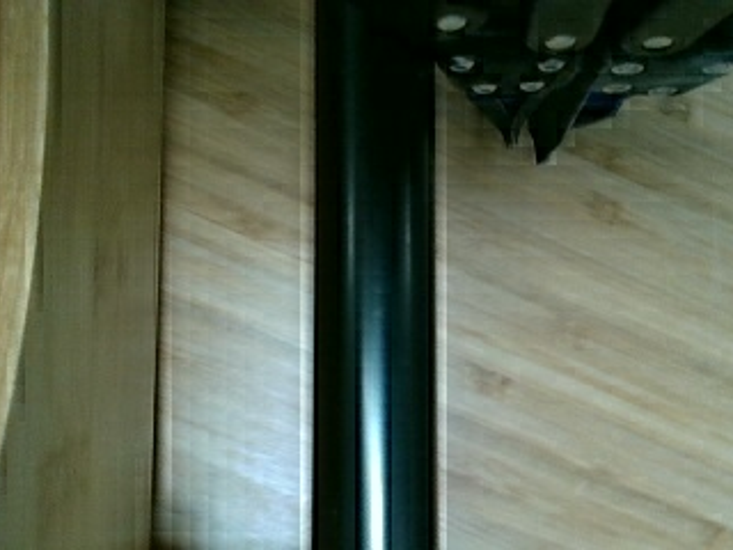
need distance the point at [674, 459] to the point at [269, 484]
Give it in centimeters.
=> ~11.2 centimeters
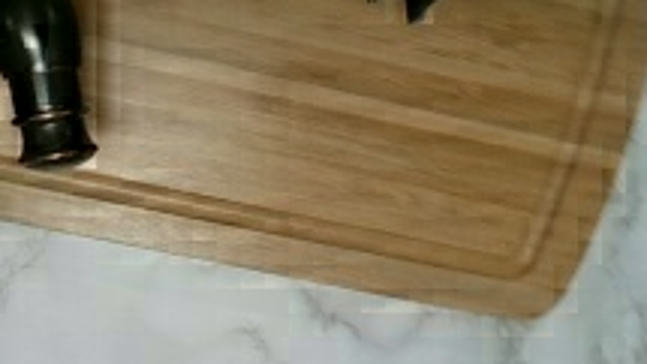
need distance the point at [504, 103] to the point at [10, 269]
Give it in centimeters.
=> ~20.8 centimeters
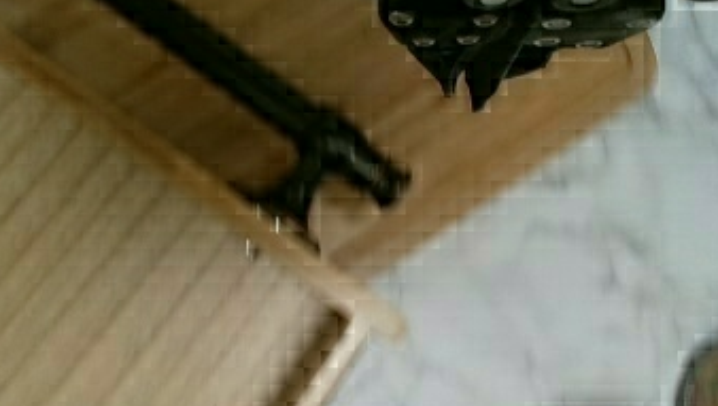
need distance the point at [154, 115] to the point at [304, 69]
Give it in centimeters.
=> ~9.3 centimeters
